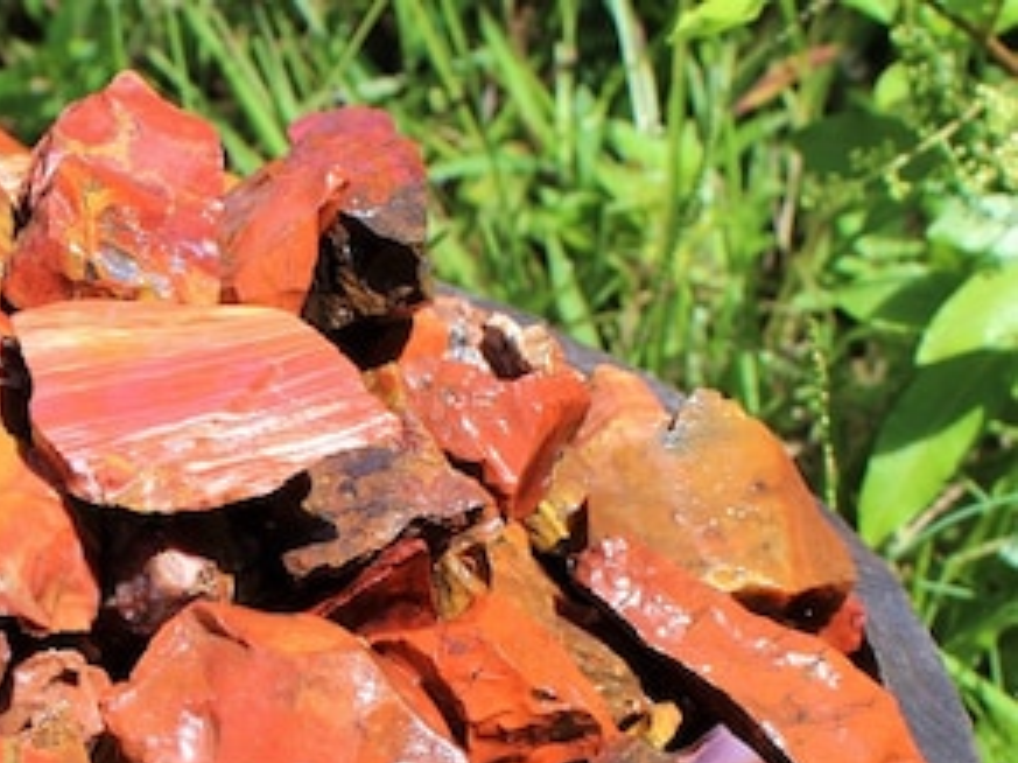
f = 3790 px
Depth to the broad green leaf at pixel (932, 435), please.
(A) 58.9 centimeters
(B) 97.4 centimeters
B
